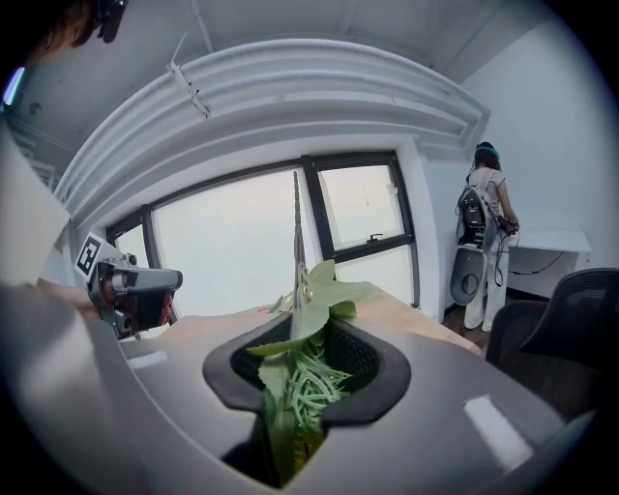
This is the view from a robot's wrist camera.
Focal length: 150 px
The camera's distance to pixel (306,229) comes out to 1.25m.
Of pixel (358,118) and pixel (393,254), the lower depth value goes to pixel (358,118).
From where the picture was taken, pixel (307,216) is about 1.24m away.
Measured point to point, pixel (358,118) and pixel (307,216) are 0.91m apart.
The estimated distance from pixel (393,254) to pixel (366,203) is 0.57m.
The estimated depth of pixel (289,224) from the camera is 1.23m.
